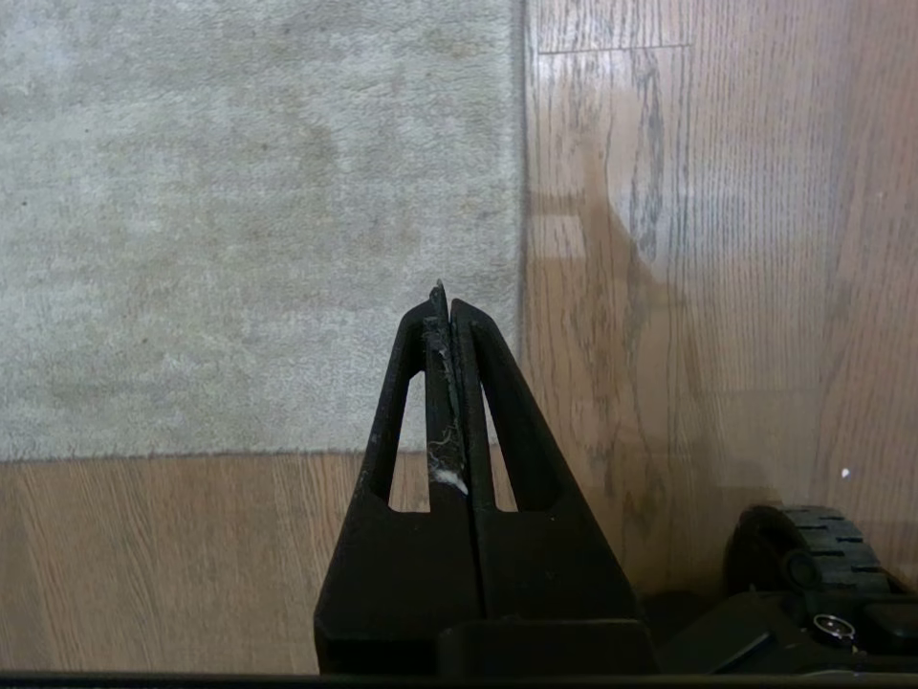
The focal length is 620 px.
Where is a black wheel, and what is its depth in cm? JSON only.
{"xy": [797, 548], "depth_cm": 47.7}
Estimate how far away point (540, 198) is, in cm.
53.5
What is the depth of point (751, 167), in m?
0.52
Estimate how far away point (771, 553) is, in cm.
50.1
